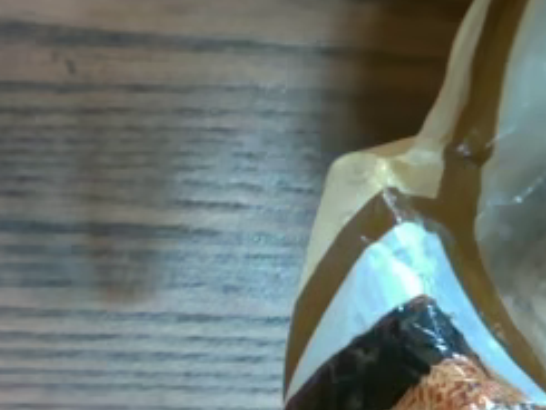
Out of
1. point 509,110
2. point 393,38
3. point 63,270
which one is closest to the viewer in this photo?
point 509,110

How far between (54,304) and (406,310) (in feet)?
0.193

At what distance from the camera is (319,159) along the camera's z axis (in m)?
0.098

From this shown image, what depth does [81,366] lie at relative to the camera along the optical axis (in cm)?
12.2

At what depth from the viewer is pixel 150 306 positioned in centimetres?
11.4

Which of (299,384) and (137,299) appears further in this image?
(137,299)

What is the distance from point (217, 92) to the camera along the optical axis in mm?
94

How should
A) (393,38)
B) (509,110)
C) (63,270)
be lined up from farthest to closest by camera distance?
(63,270)
(393,38)
(509,110)

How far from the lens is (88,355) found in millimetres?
120

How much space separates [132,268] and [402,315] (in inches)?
1.79

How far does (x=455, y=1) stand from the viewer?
84mm

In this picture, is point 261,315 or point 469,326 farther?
point 261,315

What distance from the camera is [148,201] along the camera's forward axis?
0.104 m

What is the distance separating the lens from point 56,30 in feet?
0.301

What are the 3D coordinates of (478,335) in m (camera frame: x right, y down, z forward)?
(0.022, 0.014, 0.076)

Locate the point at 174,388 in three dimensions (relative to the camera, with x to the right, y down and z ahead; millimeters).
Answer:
(-16, 30, 123)

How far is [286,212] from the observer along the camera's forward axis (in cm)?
10.2

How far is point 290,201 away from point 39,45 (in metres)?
0.037

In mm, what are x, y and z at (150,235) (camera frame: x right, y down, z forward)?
(-17, 4, 107)

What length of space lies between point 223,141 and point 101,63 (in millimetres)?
18

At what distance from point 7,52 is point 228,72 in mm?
27

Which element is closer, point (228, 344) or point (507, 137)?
point (507, 137)
